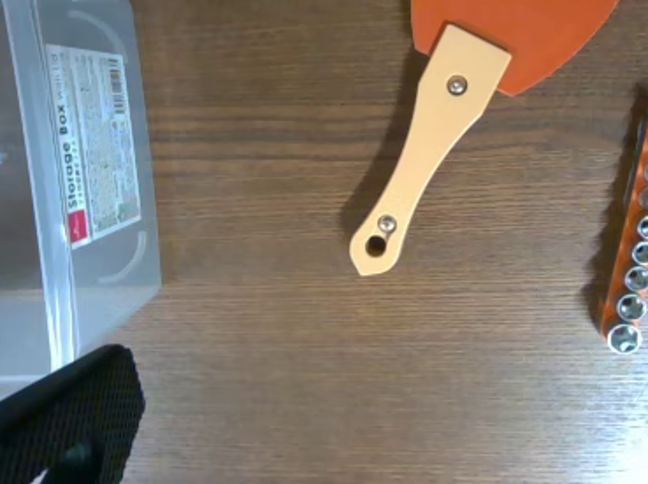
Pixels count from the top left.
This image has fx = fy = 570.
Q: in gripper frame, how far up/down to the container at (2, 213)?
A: Down: 8.3 cm.
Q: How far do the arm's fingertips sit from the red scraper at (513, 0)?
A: 21.3 cm.
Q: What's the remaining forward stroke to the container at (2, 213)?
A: 20.3 cm.
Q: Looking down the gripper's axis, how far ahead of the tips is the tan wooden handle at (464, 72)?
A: 19.3 cm.
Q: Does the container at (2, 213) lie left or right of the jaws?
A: Left.
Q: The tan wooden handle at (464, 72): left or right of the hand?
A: Right.
